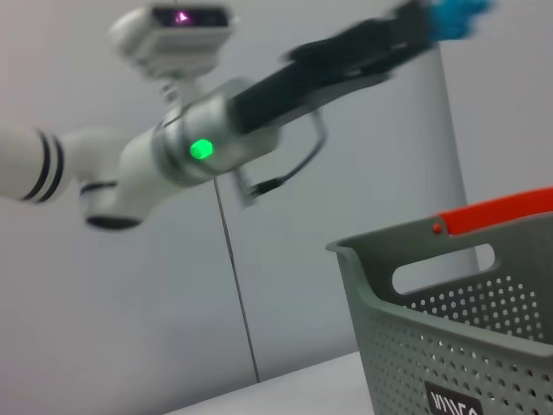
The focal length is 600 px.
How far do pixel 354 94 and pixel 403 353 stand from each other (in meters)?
0.518

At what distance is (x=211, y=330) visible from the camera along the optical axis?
0.812 m

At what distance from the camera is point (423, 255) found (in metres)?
0.564

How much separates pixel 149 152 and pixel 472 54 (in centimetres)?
48.4

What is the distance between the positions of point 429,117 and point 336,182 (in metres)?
0.173

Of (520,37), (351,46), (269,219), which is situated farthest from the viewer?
(269,219)

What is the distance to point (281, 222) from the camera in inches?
33.06

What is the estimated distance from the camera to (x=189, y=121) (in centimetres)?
49.0

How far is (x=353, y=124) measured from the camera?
2.836 feet

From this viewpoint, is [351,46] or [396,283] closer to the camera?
[351,46]

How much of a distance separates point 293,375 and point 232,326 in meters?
0.106

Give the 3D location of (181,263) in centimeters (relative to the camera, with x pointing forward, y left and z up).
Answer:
(79.9, 12.7, -7.5)

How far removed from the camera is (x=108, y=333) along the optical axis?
2.532ft

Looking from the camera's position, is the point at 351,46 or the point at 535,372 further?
the point at 351,46

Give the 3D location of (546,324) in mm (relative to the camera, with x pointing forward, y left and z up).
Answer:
(589, -262, -113)

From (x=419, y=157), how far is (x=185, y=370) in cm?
45.3

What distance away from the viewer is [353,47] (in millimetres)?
430

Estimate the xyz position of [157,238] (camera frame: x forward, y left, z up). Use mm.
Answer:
(789, 157, -41)

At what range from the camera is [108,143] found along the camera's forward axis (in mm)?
550

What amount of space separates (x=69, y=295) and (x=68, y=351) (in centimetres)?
7.1

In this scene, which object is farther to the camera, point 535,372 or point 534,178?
point 534,178

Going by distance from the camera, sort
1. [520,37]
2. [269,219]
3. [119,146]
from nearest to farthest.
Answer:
[119,146] < [520,37] < [269,219]

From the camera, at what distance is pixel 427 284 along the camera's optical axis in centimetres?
90.8
